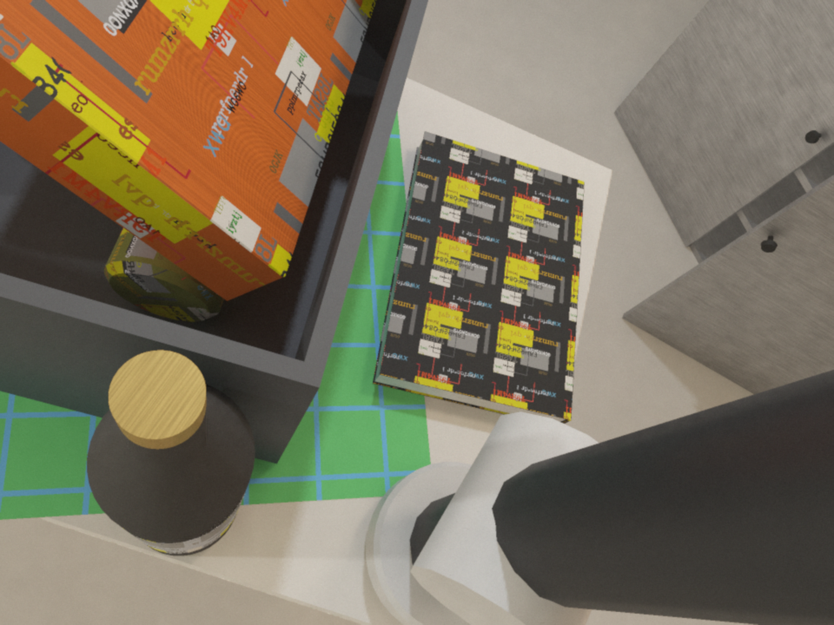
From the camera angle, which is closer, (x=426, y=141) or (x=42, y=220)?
(x=42, y=220)

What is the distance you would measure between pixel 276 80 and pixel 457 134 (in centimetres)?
28.4

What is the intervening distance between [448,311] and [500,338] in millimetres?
51

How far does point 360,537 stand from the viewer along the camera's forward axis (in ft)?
1.682

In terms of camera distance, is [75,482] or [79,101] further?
[75,482]

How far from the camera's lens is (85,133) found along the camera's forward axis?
1.055 feet

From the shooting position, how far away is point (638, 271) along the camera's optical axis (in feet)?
5.698

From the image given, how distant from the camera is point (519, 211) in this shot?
63.6 centimetres

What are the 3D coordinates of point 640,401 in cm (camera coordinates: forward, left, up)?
(159.3, -53.0, -21.1)

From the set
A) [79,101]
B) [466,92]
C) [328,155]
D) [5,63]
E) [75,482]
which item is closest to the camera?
[5,63]

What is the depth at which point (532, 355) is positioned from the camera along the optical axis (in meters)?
0.582

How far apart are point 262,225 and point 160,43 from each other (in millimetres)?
110

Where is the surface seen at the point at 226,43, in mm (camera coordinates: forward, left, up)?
(406, 115, 162)

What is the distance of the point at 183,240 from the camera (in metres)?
0.379

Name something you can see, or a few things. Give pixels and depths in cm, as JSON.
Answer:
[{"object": "book", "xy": [485, 283], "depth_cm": 59.6}]

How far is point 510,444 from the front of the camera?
0.379 metres

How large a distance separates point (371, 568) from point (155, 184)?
12.14 inches

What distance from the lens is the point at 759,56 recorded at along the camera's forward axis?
1.480m
